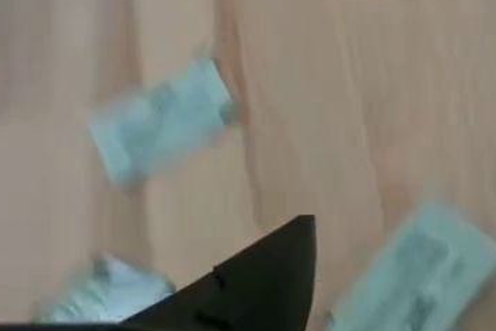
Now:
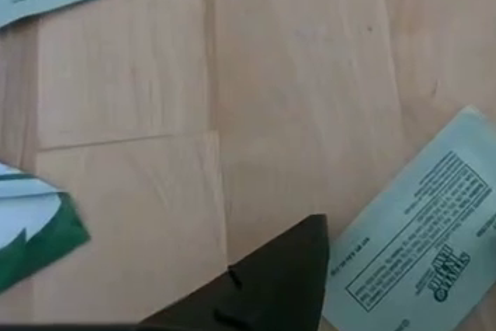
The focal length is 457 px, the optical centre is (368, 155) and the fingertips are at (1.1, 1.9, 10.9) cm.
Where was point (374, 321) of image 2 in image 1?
out of view
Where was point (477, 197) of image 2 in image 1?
[439, 258]
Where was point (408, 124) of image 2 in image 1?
[387, 209]
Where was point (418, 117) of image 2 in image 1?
[394, 205]
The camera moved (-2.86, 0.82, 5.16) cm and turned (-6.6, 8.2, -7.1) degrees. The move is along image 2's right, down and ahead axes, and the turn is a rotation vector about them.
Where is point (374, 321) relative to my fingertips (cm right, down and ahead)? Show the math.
Match in image 1: out of view, so can't triangulate
Depth by eye ≈ 10.7 cm
Right of the camera = (x - centre x) · depth / focal length = (374 - 368) · 10.7 / 457 = 0.1 cm
Down from the camera = (y - centre y) · depth / focal length = (321 - 155) · 10.7 / 457 = 3.9 cm
From the fingertips = (right, down, depth) - fingertips = (0.1, 3.9, 10.7) - (1.1, 1.9, 10.9) = (-1.0, 2.0, -0.2) cm
Is that point where the fingertips would close? no
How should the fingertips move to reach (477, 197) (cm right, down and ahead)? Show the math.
Match in image 1: (439, 258)
Lens distortion: small
Corrected for the turn = (439, 258) rotated by (6.6, -8.2, 7.1) degrees = (363, 207)
Disparity in x = 363 - 477 = -114 px
Pixels from centre = 363 - 368 = -5 px
Depth = (focal length · move right - pixels from centre · move ahead) / disparity = (457 · (-2.86) - (-5) · 5.16) / (-114) = (-1307.02 - (-25.8)) / (-114) = -1281.22 / (-114) = 11.2 cm
Right of the camera = (x - centre x) · depth / focal length = (477 - 368) · 11.2 / 457 = 2.7 cm
Down from the camera = (y - centre y) · depth / focal length = (197 - 155) · 11.2 / 457 = 1.0 cm
From the fingertips = (right, down, depth) - fingertips = (2.7, 1.0, 11.2) - (1.1, 1.9, 10.9) = (1.6, -0.9, 0.3) cm
Is that point where the fingertips would close? maybe
